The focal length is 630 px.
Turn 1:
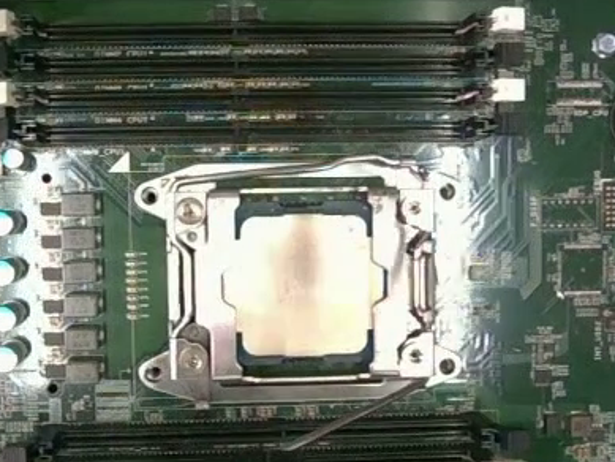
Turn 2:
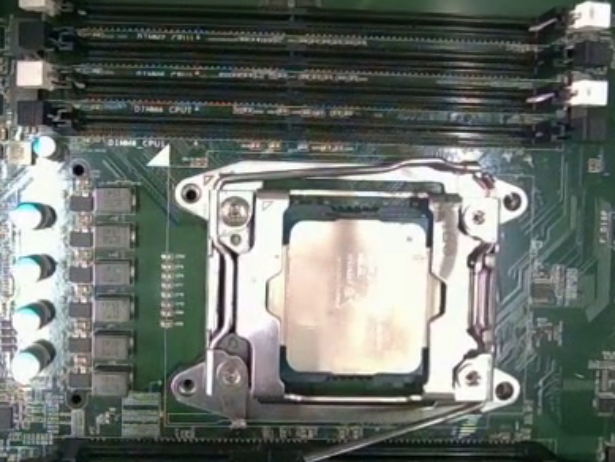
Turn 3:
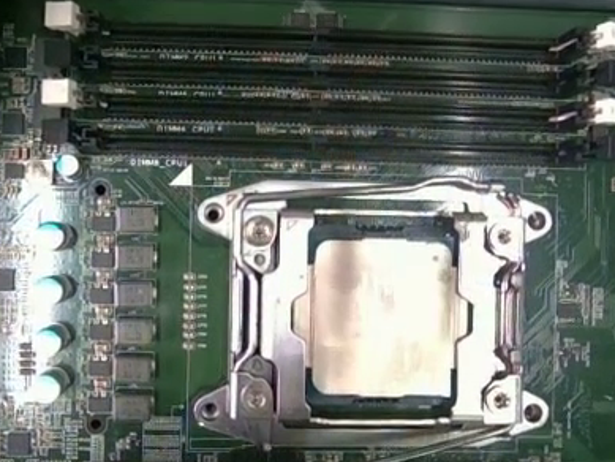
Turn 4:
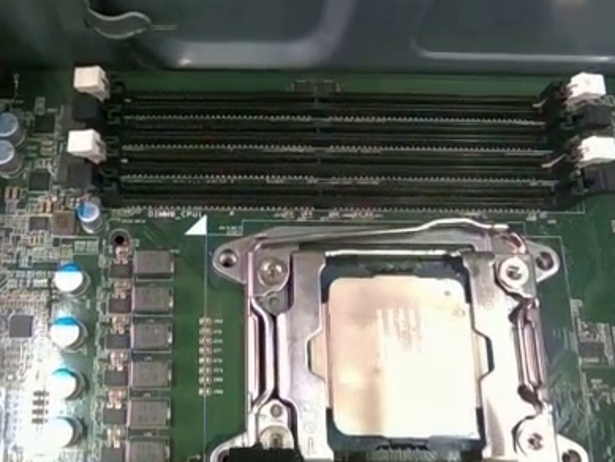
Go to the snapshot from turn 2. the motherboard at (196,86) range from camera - 18 cm
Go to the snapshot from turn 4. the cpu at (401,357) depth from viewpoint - 18 cm
